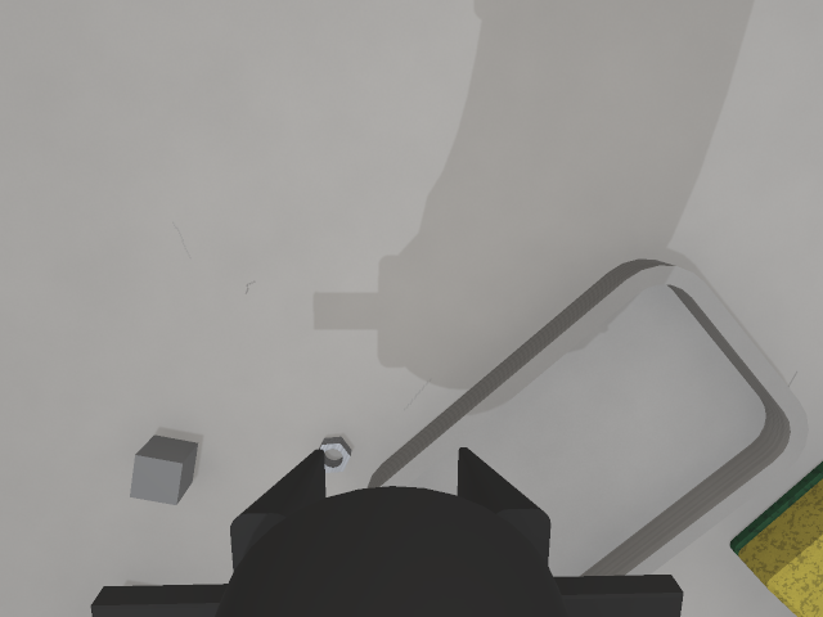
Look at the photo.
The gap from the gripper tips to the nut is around 8 centimeters.
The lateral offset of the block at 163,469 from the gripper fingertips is 9 centimeters left.
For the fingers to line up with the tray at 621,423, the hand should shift 10 centimeters right.
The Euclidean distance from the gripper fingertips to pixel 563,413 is 11 centimeters.
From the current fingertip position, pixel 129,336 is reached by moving 11 centimeters left, 2 centimeters up and 8 centimeters forward.
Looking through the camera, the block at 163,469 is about 23 centimeters away.
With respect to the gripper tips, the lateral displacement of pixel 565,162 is 7 centimeters right.
